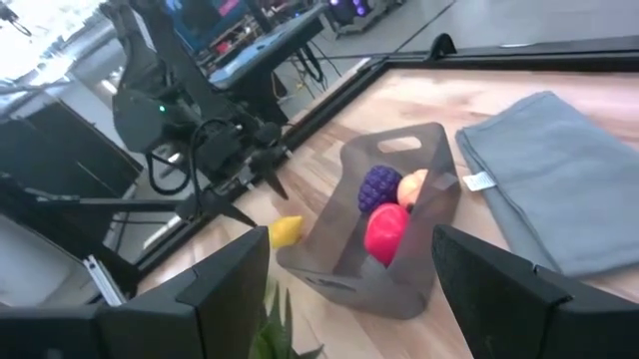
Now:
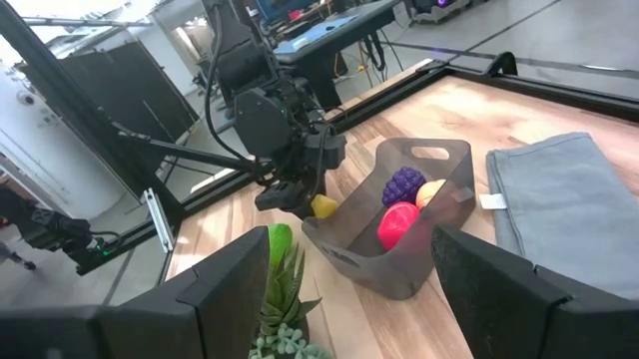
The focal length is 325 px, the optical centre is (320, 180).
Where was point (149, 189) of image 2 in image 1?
[90, 258]
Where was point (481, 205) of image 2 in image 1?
[468, 188]
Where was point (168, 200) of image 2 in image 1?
[117, 265]
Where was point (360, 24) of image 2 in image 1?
[291, 37]
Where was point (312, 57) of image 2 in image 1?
[248, 79]
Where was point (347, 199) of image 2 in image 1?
[321, 216]
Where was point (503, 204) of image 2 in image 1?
[491, 182]
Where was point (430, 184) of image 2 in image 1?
[409, 178]
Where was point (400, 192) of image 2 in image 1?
[377, 194]
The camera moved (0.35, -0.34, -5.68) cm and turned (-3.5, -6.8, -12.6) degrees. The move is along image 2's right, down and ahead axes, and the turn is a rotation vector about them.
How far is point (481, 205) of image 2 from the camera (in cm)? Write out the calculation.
Same point in image 1: (468, 188)
Lens distortion: small
Corrected for the turn = (468, 188) rotated by (3.5, 6.8, 12.6) degrees = (513, 207)
Parallax in x = 513 − 481 = 32 px
Pixels from centre = 513 − 320 = 193 px
Depth = (focal length × move right − pixels from centre × move ahead) ÷ parallax = (325 × 0.35 − 193 × (-5.68)) ÷ 32 = (113.75 − (-1096.24)) ÷ 32 = 1209.99 ÷ 32 = 37.8 cm
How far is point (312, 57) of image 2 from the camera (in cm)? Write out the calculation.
Same point in image 1: (248, 79)
Lens distortion: small
Corrected for the turn = (248, 79) rotated by (3.5, 6.8, 12.6) degrees = (312, 49)
Parallax in y = 49 − 57 = -8 px, too small to triangulate
Depth by eye ≈ 110.1 cm
